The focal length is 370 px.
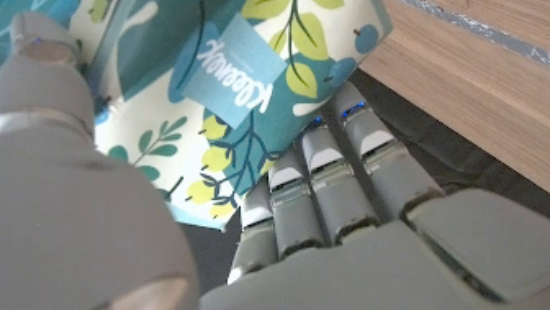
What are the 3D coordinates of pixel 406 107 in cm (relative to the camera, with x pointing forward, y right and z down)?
(61.4, 22.5, -7.4)

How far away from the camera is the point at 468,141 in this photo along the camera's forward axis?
1.777 ft

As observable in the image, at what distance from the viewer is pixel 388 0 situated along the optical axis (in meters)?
0.441

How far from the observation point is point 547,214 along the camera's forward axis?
17.98 inches

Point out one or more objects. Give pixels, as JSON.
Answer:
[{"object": "patterned tissue box", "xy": [193, 38]}]

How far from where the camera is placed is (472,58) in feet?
1.278

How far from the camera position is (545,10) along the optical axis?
26.2cm

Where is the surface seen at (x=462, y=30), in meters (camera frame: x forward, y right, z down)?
(0.366, 0.192, -0.116)

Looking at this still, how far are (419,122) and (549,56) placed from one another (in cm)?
29.9

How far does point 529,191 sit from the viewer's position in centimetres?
47.8

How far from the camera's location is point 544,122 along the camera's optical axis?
37.0 cm

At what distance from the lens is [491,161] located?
0.514 metres
